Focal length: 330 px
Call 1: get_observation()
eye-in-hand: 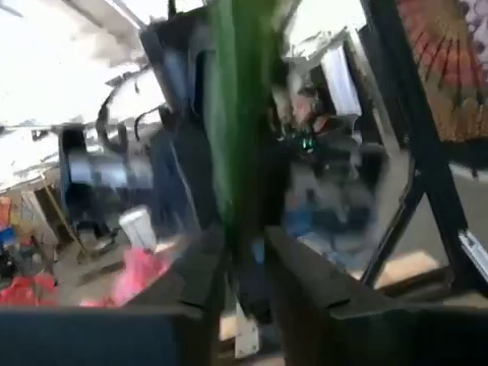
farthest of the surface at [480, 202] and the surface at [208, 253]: surface at [480, 202]
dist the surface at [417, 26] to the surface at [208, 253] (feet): 13.0
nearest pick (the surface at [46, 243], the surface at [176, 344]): surface at [176, 344]
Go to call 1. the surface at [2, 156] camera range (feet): 14.9
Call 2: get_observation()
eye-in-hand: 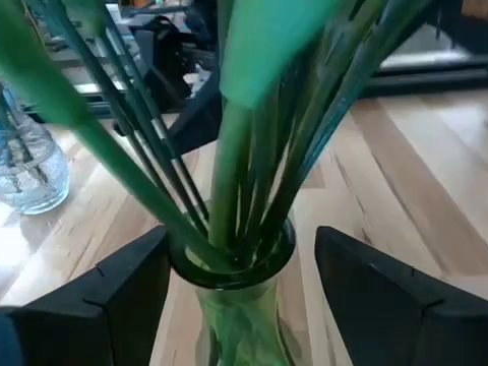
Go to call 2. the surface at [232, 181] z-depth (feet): 0.3
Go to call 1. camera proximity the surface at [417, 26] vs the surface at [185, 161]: surface at [185, 161]
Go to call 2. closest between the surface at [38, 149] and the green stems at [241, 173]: green stems at [241, 173]
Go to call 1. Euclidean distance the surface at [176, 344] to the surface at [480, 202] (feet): 11.2
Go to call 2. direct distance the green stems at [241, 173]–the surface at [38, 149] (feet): 0.9
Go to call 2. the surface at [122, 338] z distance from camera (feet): 0.2
